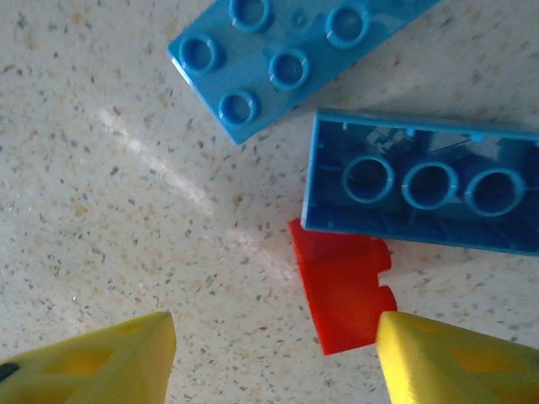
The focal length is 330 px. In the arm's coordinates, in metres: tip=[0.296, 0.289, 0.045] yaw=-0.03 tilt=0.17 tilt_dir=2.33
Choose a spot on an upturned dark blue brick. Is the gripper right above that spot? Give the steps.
Upturned dark blue brick: pixel (421, 181)
Going straight down, the gripper lands at: (285, 266)
Error right in the picture ≈ 0.039 m
Error up in the picture ≈ 0.039 m
Picture right, in the arm's axes = (cos(yaw), sin(yaw)) = (cos(-0.03), sin(-0.03)) = (1.000, -0.030)
Picture up, in the arm's axes = (-sin(yaw), cos(yaw)) = (0.030, 1.000)
Move = error right × picture right + error up × picture up = 0.039 × (1.000, -0.030) + 0.039 × (0.030, 1.000) = (0.040, 0.038) m
New position = tip + move = (0.296, 0.289) + (0.040, 0.038) = (0.336, 0.327) m
Length of the move = √(0.040² + 0.038²) = 0.055 m
Lined up (within 0.02 m)? 0.055 ≥ 0.02, so no
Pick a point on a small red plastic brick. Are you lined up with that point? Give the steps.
Small red plastic brick: pixel (345, 290)
Going straight down, the gripper lands at: (285, 266)
Error right in the picture ≈ 0.019 m
Error up in the picture ≈ 0.011 m (as if seen from straight overhead; perspective puts the point's pixel below the landing spot)
Picture right, in the arm's axes = (cos(yaw), sin(yaw)) = (cos(-0.03), sin(-0.03)) = (1.000, -0.030)
Picture up, in the arm's axes = (-sin(yaw), cos(yaw)) = (0.030, 1.000)
Move = error right × picture right + error up × picture up = 0.019 × (1.000, -0.030) + 0.011 × (0.030, 1.000) = (0.019, 0.010) m
New position = tip + move = (0.296, 0.289) + (0.019, 0.010) = (0.315, 0.299) m
Length of the move = √(0.019² + 0.010²) = 0.021 m
Lined up (within 0.02 m)? 0.021 ≥ 0.02, so no
